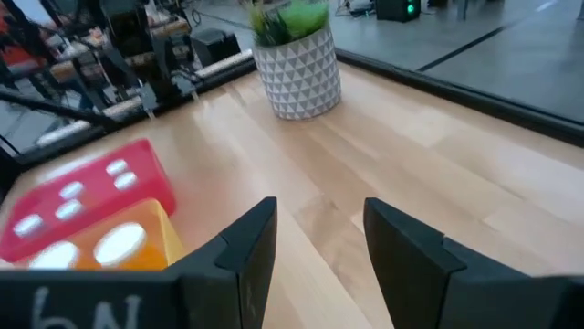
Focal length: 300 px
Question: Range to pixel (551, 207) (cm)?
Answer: The depth is 26.2 cm.

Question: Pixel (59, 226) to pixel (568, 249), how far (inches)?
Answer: That's roughly 19.1 in.

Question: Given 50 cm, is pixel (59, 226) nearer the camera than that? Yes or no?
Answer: Yes

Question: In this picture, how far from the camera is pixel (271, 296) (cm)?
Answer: Approximately 26.5 cm.

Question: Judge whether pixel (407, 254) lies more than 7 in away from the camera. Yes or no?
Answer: No

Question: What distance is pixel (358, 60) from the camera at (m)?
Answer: I'd say 0.616 m.

